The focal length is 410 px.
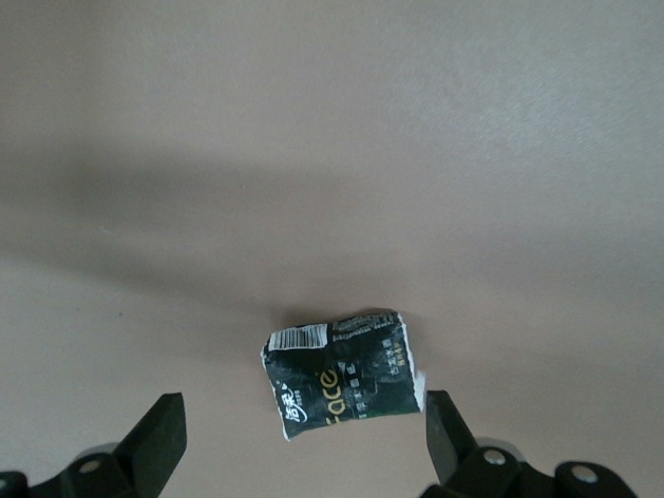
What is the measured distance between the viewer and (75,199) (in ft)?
0.700

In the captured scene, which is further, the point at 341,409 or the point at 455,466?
the point at 341,409

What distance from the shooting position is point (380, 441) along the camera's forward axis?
24.1 cm

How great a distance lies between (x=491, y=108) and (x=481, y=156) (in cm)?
2.3

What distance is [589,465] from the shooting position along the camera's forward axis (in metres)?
0.096

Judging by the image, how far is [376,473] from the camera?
247 mm

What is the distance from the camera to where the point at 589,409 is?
9.07 inches

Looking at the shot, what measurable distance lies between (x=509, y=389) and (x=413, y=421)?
0.189 feet

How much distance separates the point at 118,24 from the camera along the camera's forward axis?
7.53 inches

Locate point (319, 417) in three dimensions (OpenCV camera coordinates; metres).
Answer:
(-0.006, 0.082, 0.198)

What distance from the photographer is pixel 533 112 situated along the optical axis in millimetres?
193

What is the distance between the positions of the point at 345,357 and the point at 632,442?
18.3 cm

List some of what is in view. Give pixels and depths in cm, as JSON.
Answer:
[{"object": "crumpled black wrapper", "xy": [343, 374], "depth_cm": 19.3}]

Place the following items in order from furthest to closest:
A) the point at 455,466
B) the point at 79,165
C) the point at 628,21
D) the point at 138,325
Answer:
the point at 138,325
the point at 79,165
the point at 628,21
the point at 455,466

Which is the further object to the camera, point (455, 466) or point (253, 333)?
point (253, 333)

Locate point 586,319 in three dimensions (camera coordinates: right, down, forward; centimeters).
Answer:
(13.7, 3.8, 21.7)

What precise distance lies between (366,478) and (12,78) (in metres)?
0.291

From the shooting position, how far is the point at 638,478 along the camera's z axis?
24.0cm
